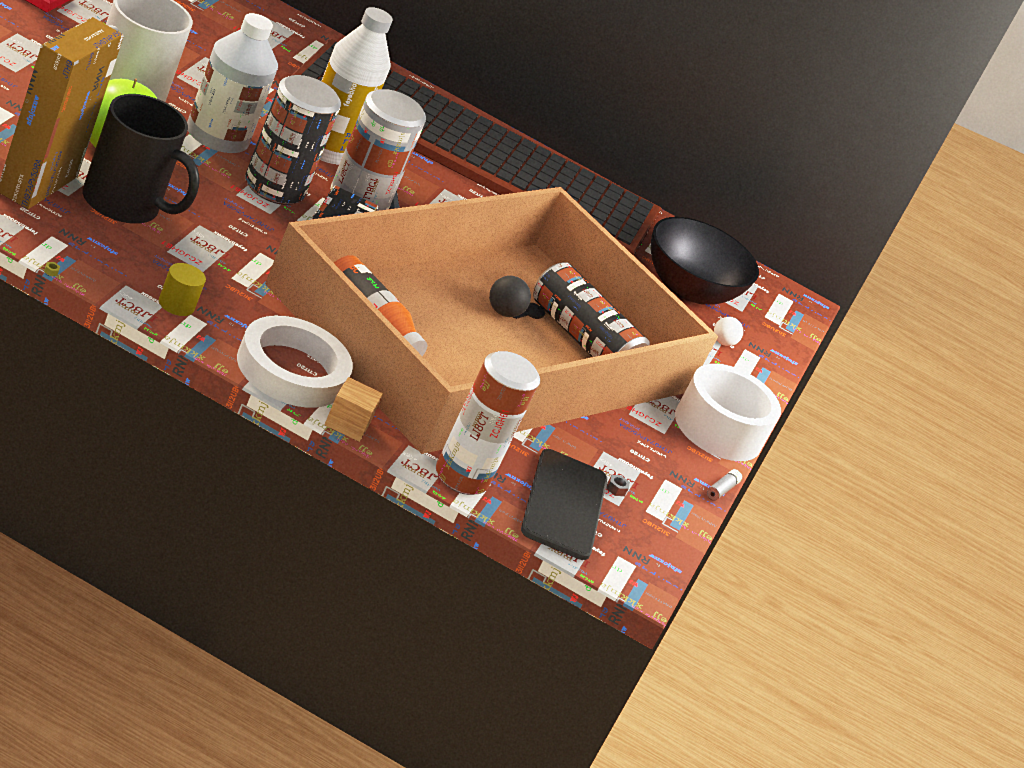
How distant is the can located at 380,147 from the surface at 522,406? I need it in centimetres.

44 centimeters

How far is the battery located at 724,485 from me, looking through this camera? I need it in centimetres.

229 centimeters

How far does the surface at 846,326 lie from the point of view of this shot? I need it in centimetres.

473 centimeters

